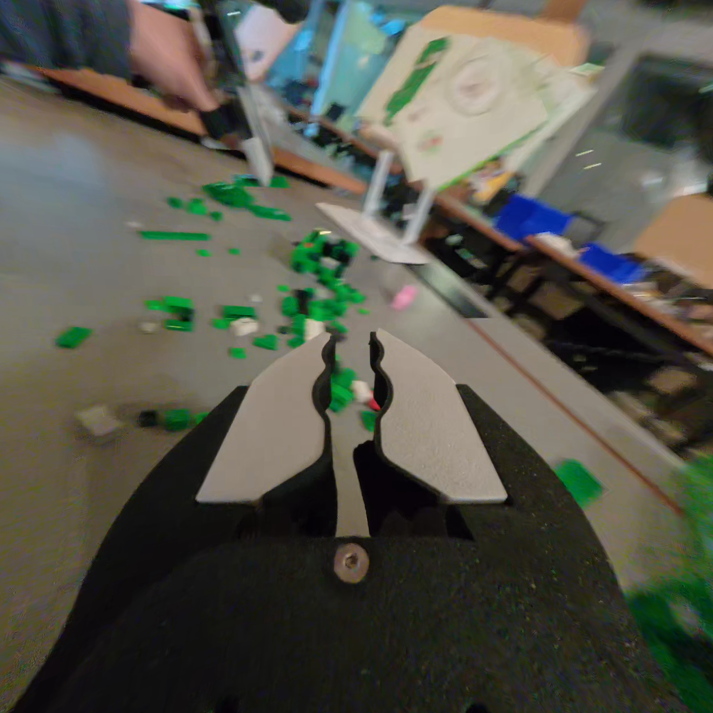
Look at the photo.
Q1. Kindly provide the distance between pixel <670, 427> and pixel <609, 282>.
A: 120.4 centimeters B: 262.1 centimeters
A1. B

Q2. Which is closer: pixel <231, 422>, pixel <634, 380>?
A: pixel <231, 422> B: pixel <634, 380>
A2. A

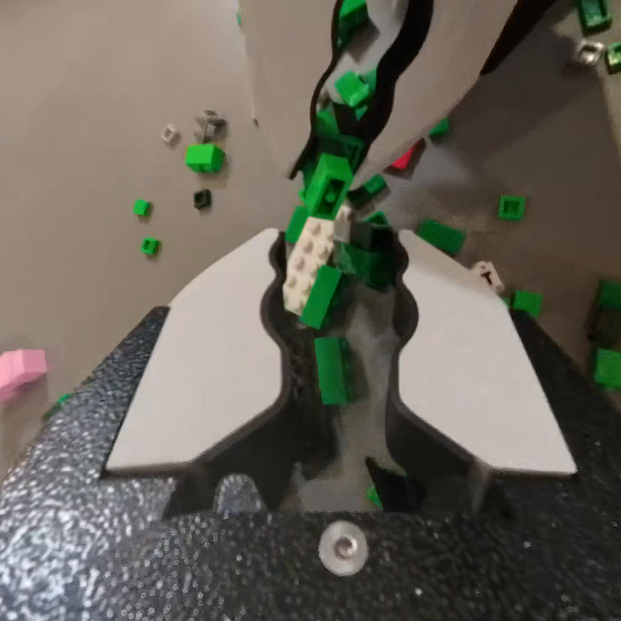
Q3. Kindly provide the distance between pixel <24, 53> and pixel <24, 476>.
A: 11.8 centimeters B: 34.3 centimeters C: 20.2 centimeters D: 58.4 centimeters
A3. B

Q4. Which is closer: pixel <326, 442>, pixel <24, 476>?
A: pixel <24, 476> B: pixel <326, 442>
A4. A

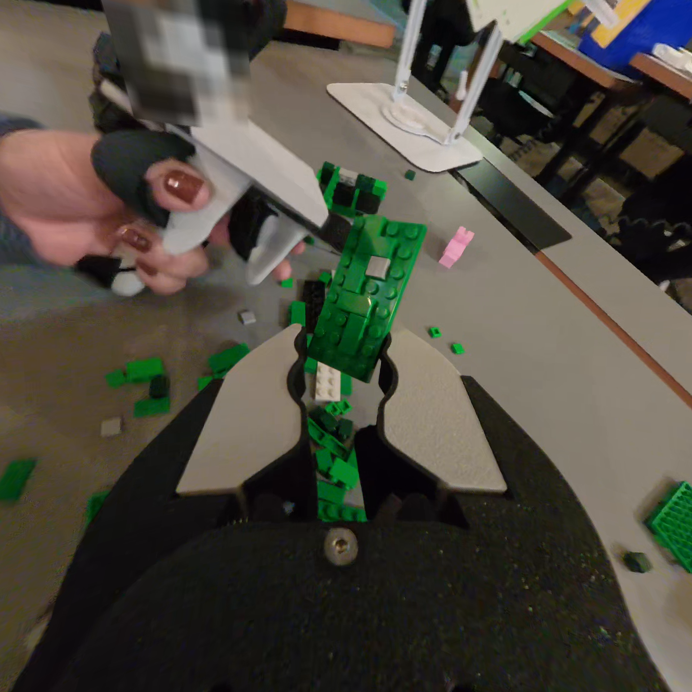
Q5. Kindly provide the distance between pixel <67, 84> and pixel <448, 655>.
A: 92.1 centimeters B: 46.7 centimeters
A5. B

Q6. Which is closer: pixel <474, 615>, pixel <345, 399>?
A: pixel <345, 399> B: pixel <474, 615>
A6. B

